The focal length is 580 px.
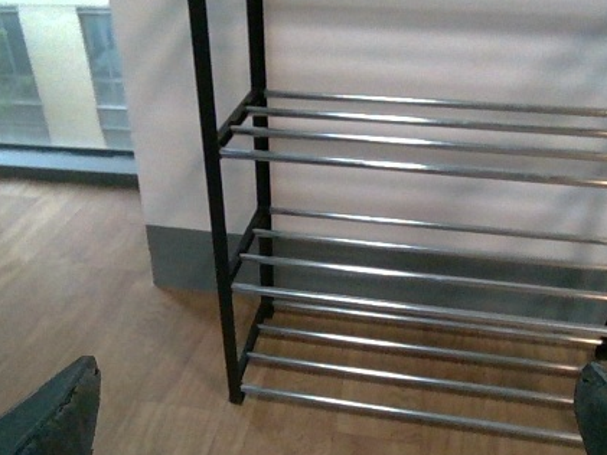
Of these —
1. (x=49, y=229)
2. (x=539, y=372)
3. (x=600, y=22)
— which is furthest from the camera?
(x=49, y=229)

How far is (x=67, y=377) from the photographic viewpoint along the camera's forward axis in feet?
0.288

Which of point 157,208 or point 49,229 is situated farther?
point 49,229

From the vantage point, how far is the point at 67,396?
3.30 inches

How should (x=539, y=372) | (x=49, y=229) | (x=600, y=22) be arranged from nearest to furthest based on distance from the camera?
(x=600, y=22), (x=539, y=372), (x=49, y=229)

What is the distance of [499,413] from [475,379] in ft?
0.205

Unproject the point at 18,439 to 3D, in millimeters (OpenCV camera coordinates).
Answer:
(-38, 28, 74)

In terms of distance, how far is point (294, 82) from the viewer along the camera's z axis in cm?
73.0

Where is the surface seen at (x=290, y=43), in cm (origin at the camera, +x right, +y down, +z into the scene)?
(-1.6, -22.2, 70.1)

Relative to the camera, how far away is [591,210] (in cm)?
75.6

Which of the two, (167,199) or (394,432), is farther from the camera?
(167,199)

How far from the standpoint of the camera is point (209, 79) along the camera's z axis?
511mm

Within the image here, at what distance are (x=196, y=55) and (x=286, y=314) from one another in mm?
492

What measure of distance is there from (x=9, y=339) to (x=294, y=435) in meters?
0.474

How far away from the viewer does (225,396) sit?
75.2cm

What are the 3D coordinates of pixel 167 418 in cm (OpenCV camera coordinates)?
(-17.4, 24.5, 72.1)

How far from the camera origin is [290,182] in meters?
0.824

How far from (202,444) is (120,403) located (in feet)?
0.436

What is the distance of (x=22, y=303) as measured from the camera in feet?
3.071

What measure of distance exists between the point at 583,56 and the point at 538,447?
0.458m

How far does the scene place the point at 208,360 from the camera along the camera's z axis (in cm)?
81.0

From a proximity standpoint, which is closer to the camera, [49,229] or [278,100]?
[278,100]

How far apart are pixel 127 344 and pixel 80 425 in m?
0.799
